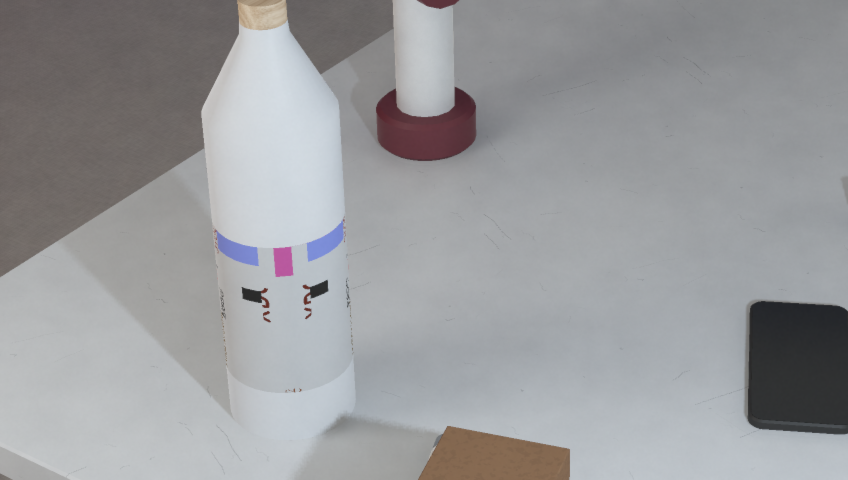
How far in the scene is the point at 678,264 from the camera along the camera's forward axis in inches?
59.15

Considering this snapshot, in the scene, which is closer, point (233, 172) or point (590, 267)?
point (233, 172)

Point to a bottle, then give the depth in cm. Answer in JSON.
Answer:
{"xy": [279, 232], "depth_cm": 124.0}

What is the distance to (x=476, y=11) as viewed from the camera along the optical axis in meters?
1.90

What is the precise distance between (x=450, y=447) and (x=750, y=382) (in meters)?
0.29

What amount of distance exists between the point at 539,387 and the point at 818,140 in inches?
17.01

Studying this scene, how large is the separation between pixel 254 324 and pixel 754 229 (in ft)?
1.51

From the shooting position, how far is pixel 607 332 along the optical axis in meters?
1.43

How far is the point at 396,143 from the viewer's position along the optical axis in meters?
1.65

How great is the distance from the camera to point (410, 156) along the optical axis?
164.7cm

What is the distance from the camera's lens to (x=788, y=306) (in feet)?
4.71

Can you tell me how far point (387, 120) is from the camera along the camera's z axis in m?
1.65

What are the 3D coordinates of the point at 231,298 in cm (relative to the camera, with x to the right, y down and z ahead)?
(-12.7, 3.9, 128.3)

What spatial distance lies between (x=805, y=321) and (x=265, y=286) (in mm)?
413

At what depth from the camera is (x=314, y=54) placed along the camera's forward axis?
3.40 m

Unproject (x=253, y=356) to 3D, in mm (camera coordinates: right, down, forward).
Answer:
(-114, 78, 1296)

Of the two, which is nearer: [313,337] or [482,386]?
[313,337]

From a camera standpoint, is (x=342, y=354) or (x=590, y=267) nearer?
(x=342, y=354)
